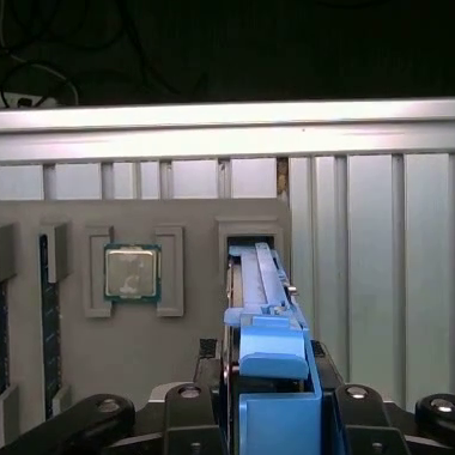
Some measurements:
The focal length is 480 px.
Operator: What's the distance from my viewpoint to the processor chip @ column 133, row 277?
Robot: 30.5 centimeters.
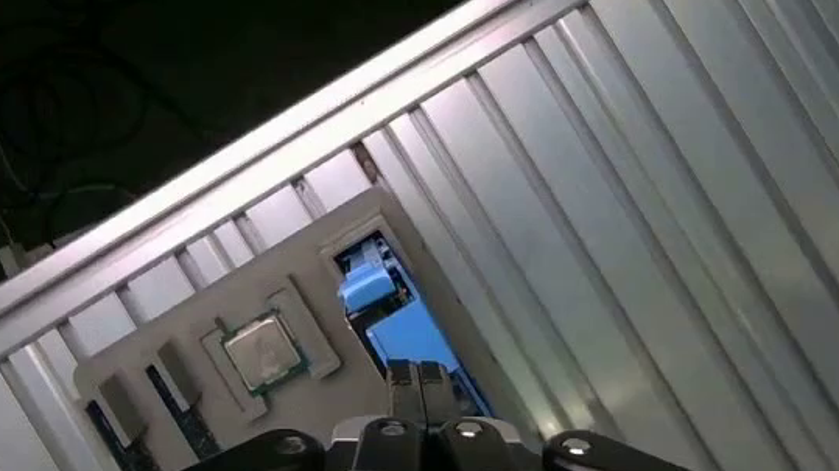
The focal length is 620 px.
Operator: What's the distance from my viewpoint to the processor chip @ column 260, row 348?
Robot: 33.5 centimeters.
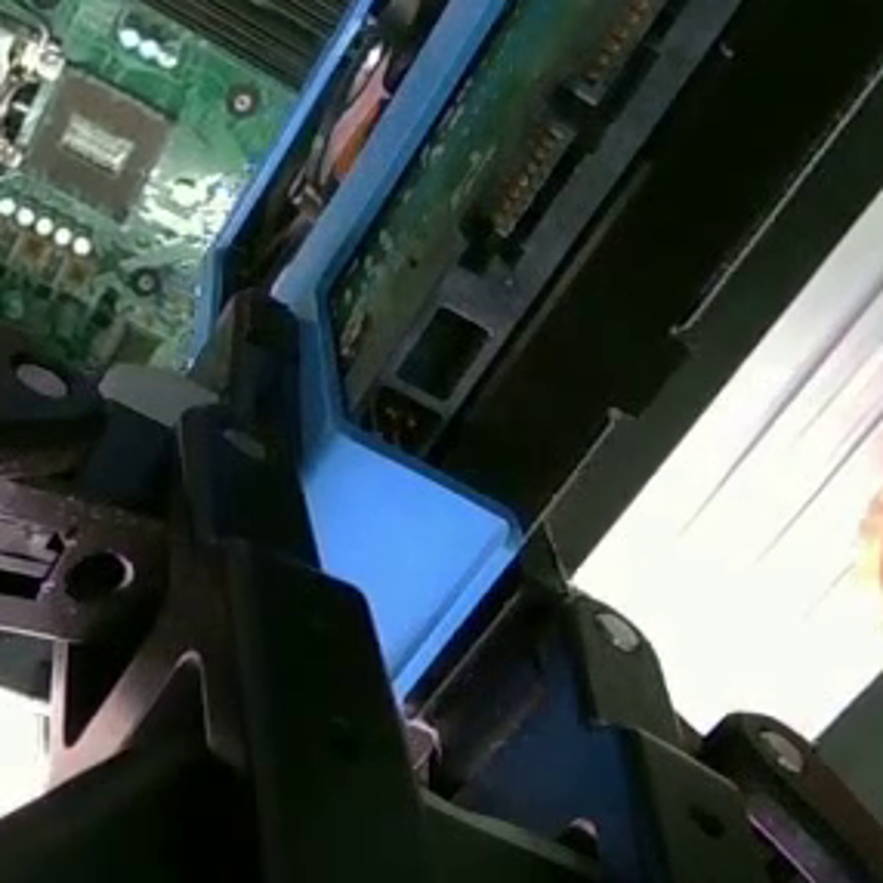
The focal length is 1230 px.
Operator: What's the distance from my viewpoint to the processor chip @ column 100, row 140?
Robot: 42.7 centimeters.
